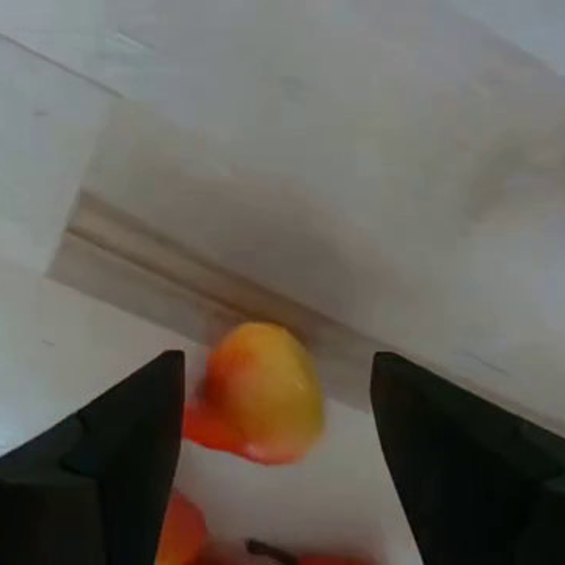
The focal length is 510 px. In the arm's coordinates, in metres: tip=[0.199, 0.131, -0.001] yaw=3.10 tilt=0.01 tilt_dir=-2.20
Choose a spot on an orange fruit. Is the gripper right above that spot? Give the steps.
Orange fruit: at (264, 391)
Spot straight below the gripper: (281, 372)
Gap right in the image ≈ -0.004 m
Gap up in the image ≈ -0.003 m
Image right, in the arm's axes = (cos(yaw), sin(yaw)) = (cos(3.10), sin(3.10)) = (-0.999, 0.042)
Image up, in the arm's axes = (-sin(yaw), cos(yaw)) = (-0.042, -0.999)
Move = gap right · image right + gap up · image up = -0.004 · (-0.999, 0.042) + (-0.003) · (-0.042, -0.999) = (0.004, 0.003) m
Target = tip + move = (0.199, 0.131) + (0.004, 0.003) = (0.203, 0.134) m
Distance to move = √(0.004² + 0.003²) = 0.005 m
Lined up (within 0.02 m)? 0.005 < 0.02, so yes
